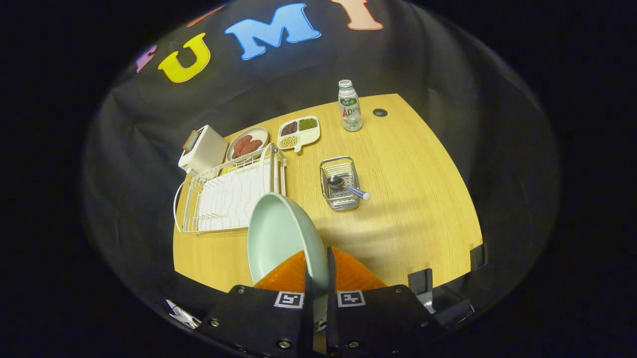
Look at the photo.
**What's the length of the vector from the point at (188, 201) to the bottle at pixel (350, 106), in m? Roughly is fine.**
0.67 metres.

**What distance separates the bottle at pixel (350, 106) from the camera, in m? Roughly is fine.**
0.40 metres.

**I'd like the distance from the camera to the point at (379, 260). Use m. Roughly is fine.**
0.30 metres.

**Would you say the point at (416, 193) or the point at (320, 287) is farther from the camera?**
The point at (416, 193).

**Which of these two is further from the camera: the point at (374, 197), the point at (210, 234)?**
The point at (210, 234).

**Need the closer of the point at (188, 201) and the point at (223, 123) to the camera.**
The point at (188, 201).

